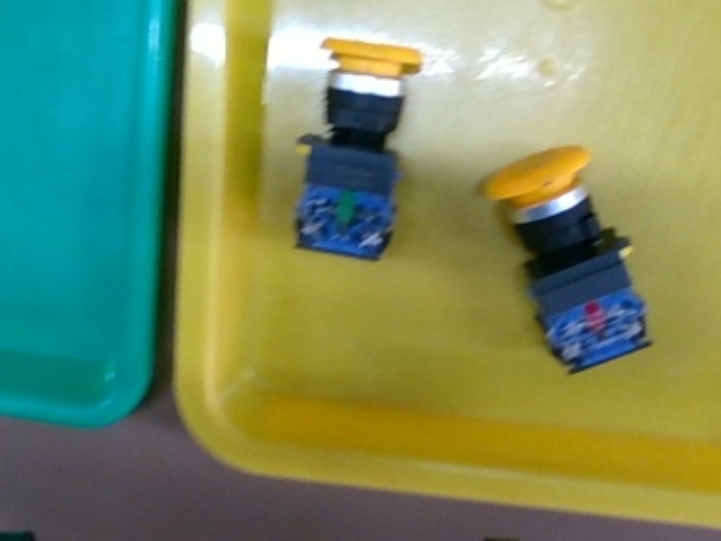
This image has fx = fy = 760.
Query: Calculate the distance from the spot at (96,24) to the spot at (20,275). Use cm. Round it.
Result: 11
Query: Report the point-to-point distance between the spot at (390,314) and the spot at (643,536). Use cm. Round it.
Result: 14
Query: Distance from the spot at (394,416) to the spot at (55,514)? Use cm. Round it.
Result: 16
Query: Estimate how far from the lens the spot at (394,416) is. Use cm. Round it.
Result: 32
Query: So how far away from us is the spot at (390,314) in this picture? Use cm. Round it.
Result: 32
Query: Is the spot at (20,275) out past 40 cm from the camera?
Result: No.
Query: Range to the spot at (643,536)? Use cm. Round it.
Result: 33
